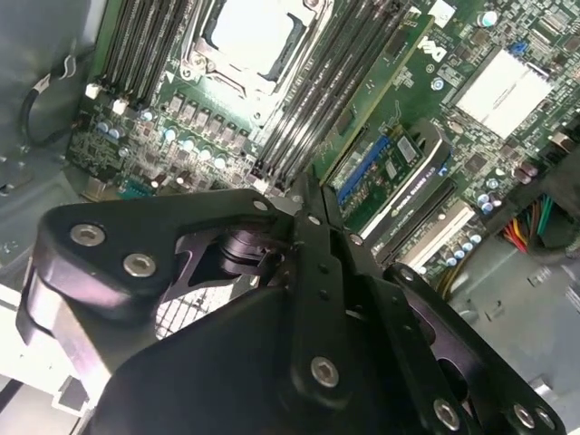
Depth estimate for the socket located at (x=250, y=35), please. Answer in centimetres. A rough figure will do. Just the number. 23
How far from the camera would you say the black expansion card located at (x=412, y=167) is, in centimetres? A rough figure will do. Just the number. 20
the camera and the spot at (x=402, y=274) more than 20 centimeters apart? Return a boolean. false
